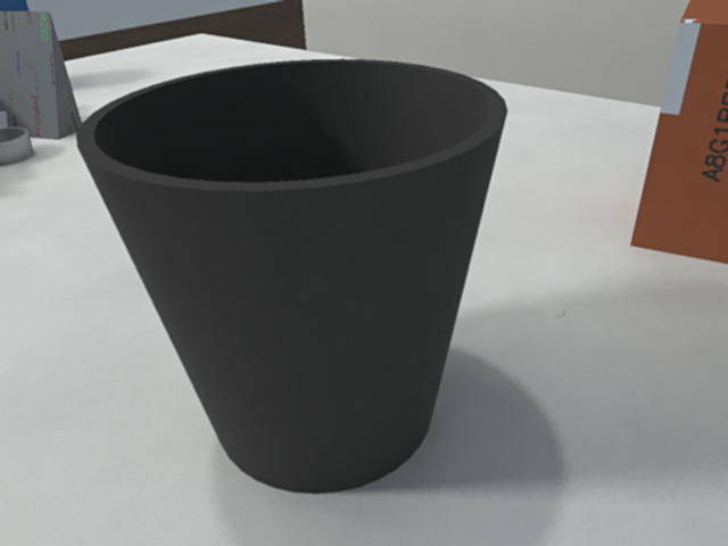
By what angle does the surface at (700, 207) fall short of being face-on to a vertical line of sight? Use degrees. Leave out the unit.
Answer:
90
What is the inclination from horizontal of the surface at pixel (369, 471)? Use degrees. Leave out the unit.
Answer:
81
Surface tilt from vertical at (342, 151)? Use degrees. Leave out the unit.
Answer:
9
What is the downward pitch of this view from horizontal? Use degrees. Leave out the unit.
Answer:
32
